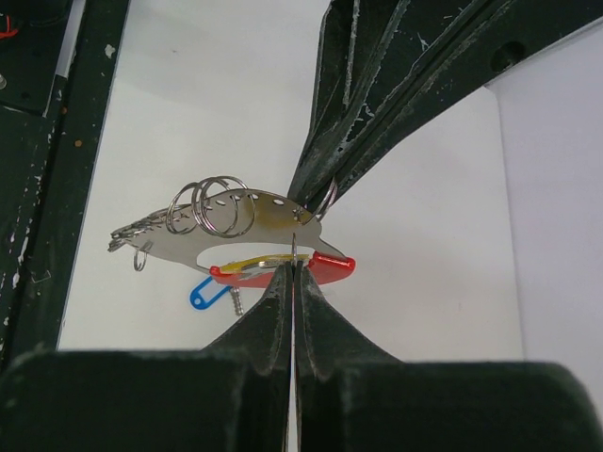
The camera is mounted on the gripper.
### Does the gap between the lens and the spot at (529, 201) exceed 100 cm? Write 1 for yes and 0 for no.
0

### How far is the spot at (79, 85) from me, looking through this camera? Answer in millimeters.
~362 mm.

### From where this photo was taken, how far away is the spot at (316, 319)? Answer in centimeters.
~9.2 cm.

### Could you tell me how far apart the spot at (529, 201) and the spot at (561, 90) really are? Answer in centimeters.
~21.0 cm.

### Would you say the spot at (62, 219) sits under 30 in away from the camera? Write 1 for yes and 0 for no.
1

